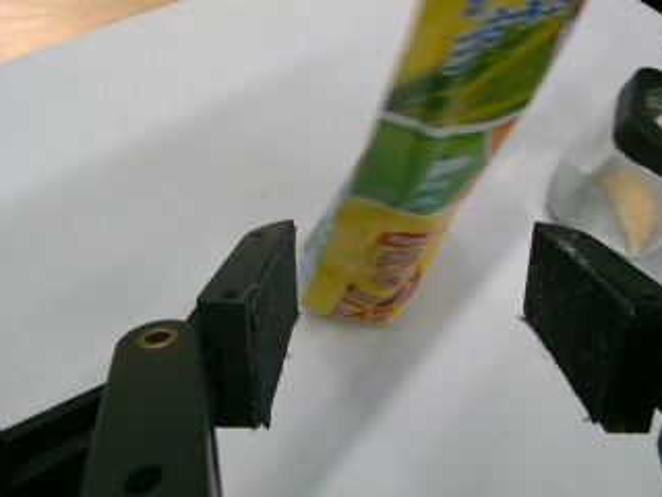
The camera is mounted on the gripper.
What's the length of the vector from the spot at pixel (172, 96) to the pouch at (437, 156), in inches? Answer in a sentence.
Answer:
As the crow flies, the spot at pixel (172, 96) to the pouch at (437, 156) is 8.0 in.
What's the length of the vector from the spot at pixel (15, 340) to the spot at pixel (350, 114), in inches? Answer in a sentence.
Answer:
As the crow flies, the spot at pixel (15, 340) to the spot at pixel (350, 114) is 8.5 in.
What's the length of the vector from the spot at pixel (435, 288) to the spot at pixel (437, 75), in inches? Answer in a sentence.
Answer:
As the crow flies, the spot at pixel (435, 288) to the spot at pixel (437, 75) is 5.6 in.
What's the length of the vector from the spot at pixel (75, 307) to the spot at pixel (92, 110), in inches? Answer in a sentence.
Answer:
As the crow flies, the spot at pixel (75, 307) to the spot at pixel (92, 110) is 4.7 in.
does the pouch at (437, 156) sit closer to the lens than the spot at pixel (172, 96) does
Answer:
yes
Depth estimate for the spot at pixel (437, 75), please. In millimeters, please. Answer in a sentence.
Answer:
Seen from the camera, the spot at pixel (437, 75) lies at a depth of 114 mm.
